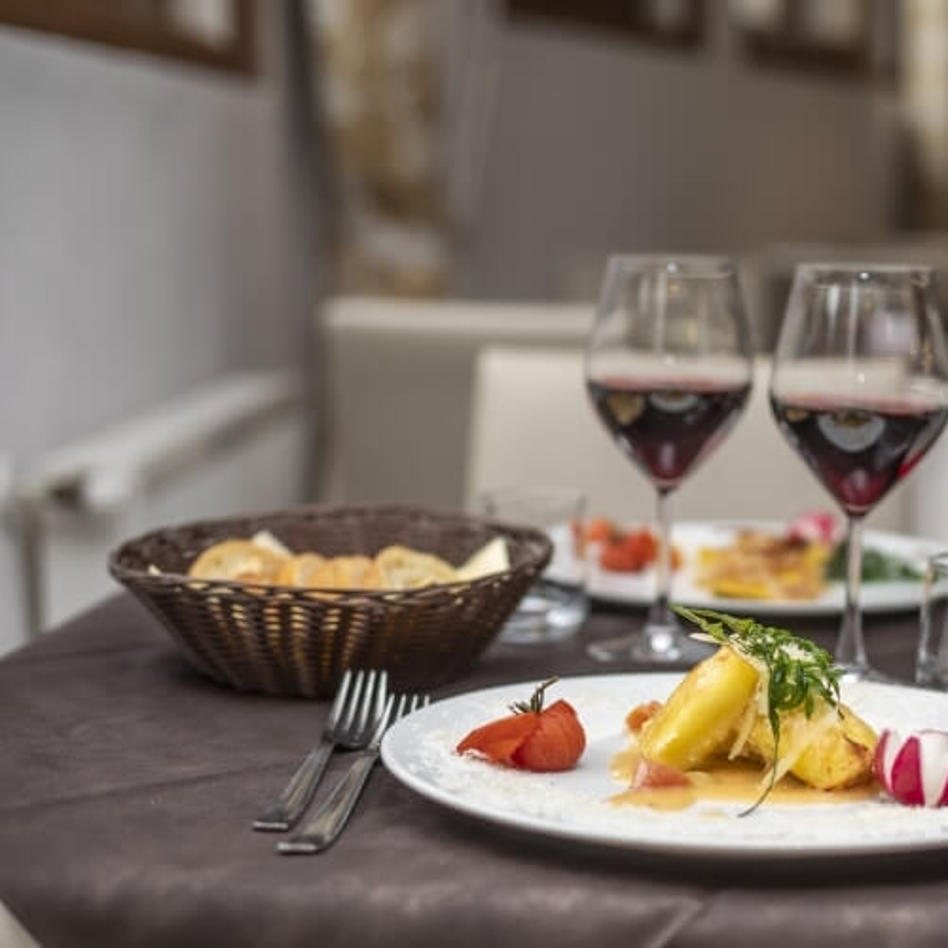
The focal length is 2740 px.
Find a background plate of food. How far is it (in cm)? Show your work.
Pixel: (749, 564)
Endpoints: (548, 567), (924, 567)
Size in pixels = 924 - 548 = 376 px
True size ≈ 22.6 cm
Depth = focal length * true size / size in pixels = 2740 * 22.6 / 376 = 164.7 cm
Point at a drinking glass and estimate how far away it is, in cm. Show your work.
Pixel: (861, 397)
Endpoints: (854, 677), (861, 264)
Size in pixels = sqrt((861 - 854)^2 + (677 - 264)^2) = 413 px
True size ≈ 21.4 cm
Depth = focal length * true size / size in pixels = 2740 * 21.4 / 413 = 142.0 cm
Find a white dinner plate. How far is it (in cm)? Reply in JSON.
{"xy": [776, 827], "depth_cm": 112.9}
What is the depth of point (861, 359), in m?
1.41
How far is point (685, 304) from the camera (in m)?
1.51
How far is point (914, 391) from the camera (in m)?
1.42
